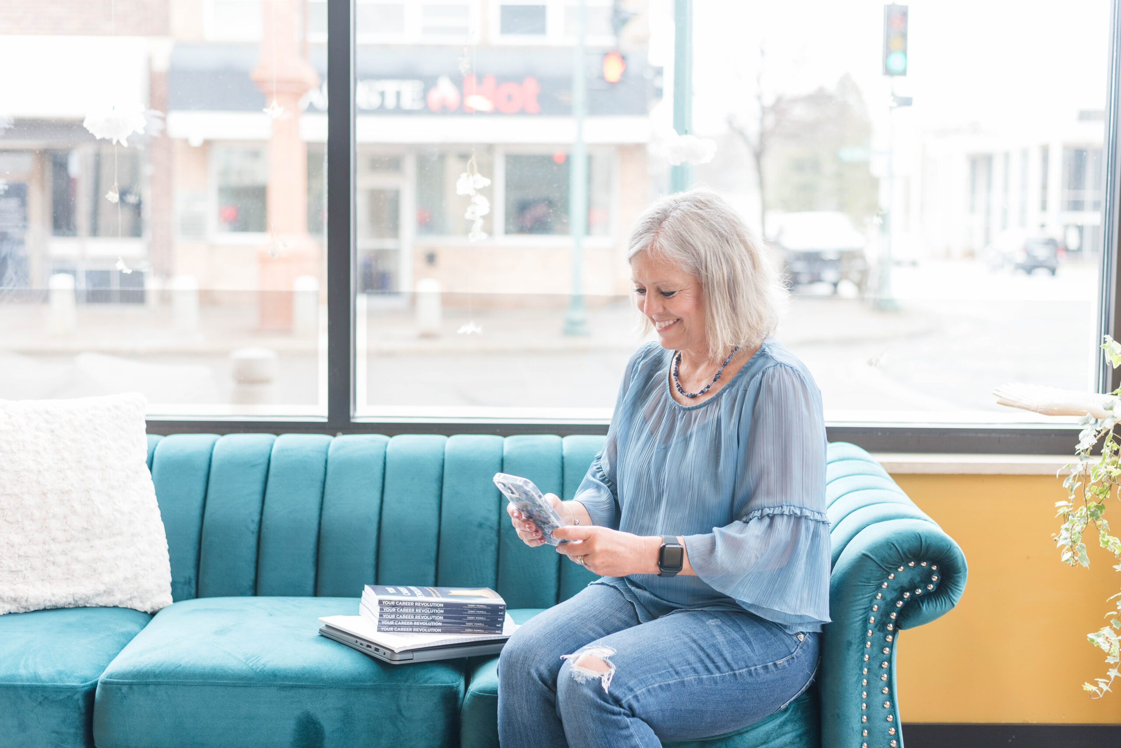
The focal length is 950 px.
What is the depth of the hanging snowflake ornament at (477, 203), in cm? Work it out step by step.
Edge pixels: (475, 151), (470, 239)
Physical size: about 27.1 cm
Size in the image = sqrt((475 - 470)^2 + (239 - 151)^2) = 88 px
Distance from the camera = focal length * physical size / size in the image = 950 * 27.1 / 88 = 292.6 cm
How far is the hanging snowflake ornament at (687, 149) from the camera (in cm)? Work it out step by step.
Edge pixels: (664, 149), (716, 148)
Physical size: about 16.4 cm
Size in the image = sqrt((716 - 664)^2 + (149 - 148)^2) = 52 px
Distance from the camera = focal length * physical size / size in the image = 950 * 16.4 / 52 = 299.6 cm
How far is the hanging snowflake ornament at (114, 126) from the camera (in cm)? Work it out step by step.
Edge pixels: (83, 121), (144, 129)
Physical size: about 18.8 cm
Size in the image = sqrt((144 - 83)^2 + (129 - 121)^2) = 62 px
Distance from the camera = focal length * physical size / size in the image = 950 * 18.8 / 62 = 288.1 cm
